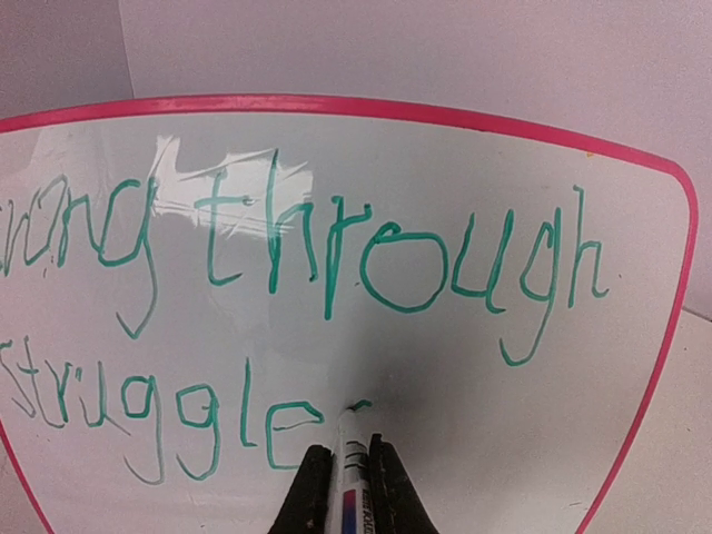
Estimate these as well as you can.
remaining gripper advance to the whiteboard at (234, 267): 5.2 centimeters
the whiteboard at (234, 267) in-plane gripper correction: left 4.1 centimeters / up 3.2 centimeters
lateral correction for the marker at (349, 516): left 0.2 centimeters
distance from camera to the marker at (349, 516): 6.2 centimeters
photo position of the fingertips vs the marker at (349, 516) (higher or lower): higher
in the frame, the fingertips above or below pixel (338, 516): above
